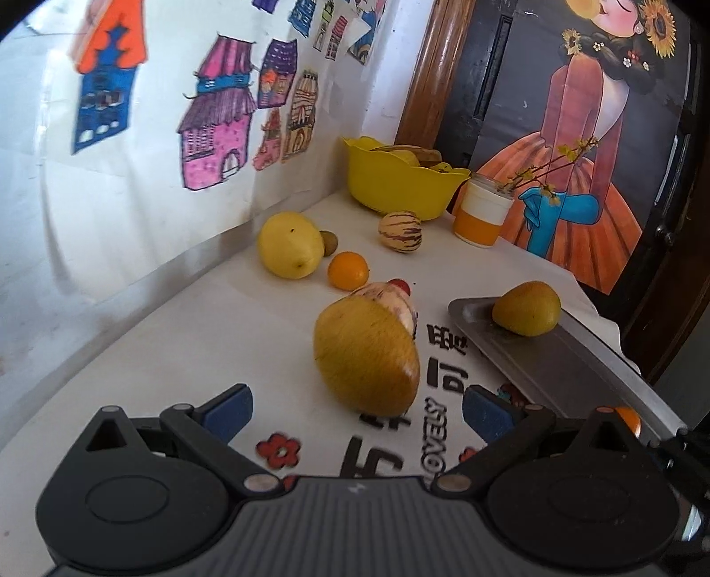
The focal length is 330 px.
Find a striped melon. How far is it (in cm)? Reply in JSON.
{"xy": [400, 302], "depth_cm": 21.1}
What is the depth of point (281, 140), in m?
0.28
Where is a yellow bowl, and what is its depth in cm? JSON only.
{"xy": [400, 182], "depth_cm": 43.1}
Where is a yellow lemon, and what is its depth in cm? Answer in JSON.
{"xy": [291, 244], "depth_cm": 25.1}
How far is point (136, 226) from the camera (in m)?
0.15
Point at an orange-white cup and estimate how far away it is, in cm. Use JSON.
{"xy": [482, 215], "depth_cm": 47.4}
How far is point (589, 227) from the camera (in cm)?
75.2
